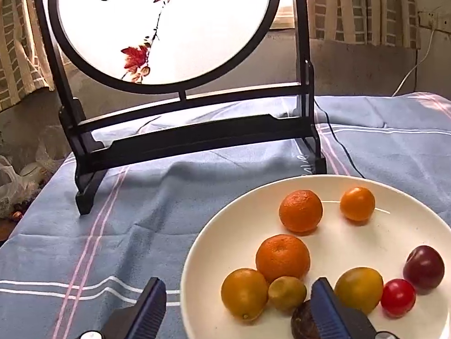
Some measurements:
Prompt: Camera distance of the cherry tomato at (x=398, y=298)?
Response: 7.3 inches

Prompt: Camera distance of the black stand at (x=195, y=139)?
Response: 15.6 inches

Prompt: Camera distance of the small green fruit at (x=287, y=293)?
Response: 7.7 inches

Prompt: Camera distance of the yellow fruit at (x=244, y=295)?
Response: 7.9 inches

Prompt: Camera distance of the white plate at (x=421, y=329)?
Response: 7.2 inches

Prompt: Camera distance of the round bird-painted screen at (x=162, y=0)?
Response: 10.7 inches

